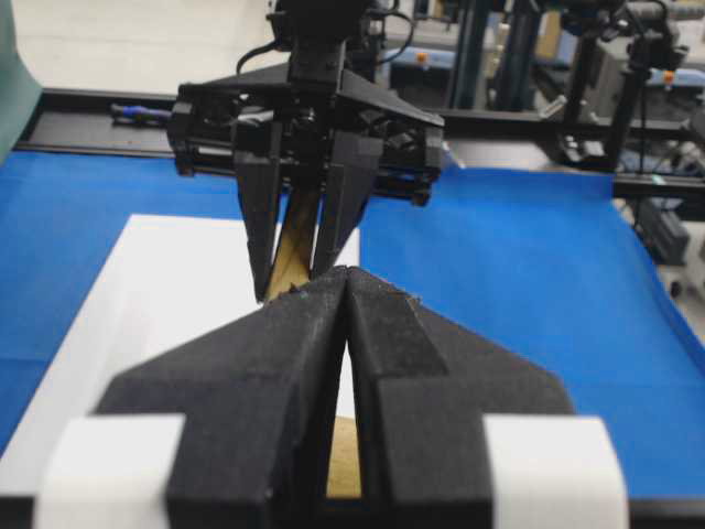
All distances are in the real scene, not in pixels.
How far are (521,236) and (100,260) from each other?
40.4 cm

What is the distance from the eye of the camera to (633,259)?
0.682 m

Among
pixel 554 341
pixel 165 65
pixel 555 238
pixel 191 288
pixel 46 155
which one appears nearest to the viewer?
pixel 554 341

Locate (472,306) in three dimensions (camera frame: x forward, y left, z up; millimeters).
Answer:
(143, -25, -6)

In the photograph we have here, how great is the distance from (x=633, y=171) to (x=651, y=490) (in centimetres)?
82.0

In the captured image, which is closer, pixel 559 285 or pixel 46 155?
pixel 559 285

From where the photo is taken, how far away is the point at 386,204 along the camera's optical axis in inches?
29.43

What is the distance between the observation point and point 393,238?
2.291 feet

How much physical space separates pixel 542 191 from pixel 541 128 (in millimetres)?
166

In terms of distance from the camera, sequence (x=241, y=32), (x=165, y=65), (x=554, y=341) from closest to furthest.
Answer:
(x=554, y=341) → (x=165, y=65) → (x=241, y=32)

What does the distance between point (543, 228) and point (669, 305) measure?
16.1cm

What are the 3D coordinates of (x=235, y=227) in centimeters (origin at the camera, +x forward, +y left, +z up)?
(69.6, 10.8, 4.6)

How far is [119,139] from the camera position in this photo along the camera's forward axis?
0.865 metres

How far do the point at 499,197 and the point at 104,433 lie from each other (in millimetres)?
720

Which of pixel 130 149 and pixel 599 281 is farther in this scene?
pixel 130 149

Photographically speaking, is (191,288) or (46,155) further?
(46,155)

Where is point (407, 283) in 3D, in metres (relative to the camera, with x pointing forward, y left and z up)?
(0.637, -0.054, -0.008)

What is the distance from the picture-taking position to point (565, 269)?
671 mm

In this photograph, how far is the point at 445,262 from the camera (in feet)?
2.192

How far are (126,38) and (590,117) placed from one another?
2517 millimetres

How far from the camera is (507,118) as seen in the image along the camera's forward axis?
91.7cm

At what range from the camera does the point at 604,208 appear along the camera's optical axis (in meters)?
0.766

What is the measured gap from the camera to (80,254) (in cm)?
65.5
